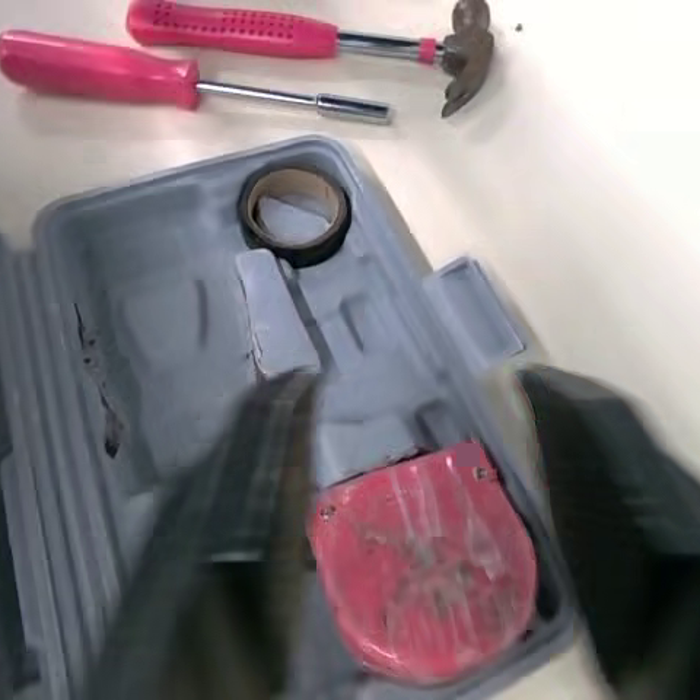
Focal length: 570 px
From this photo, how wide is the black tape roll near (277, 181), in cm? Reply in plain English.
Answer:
The black tape roll near (277, 181): about 4.4cm.
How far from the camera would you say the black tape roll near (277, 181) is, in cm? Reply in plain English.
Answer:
The camera is 22.7cm from the black tape roll near (277, 181).
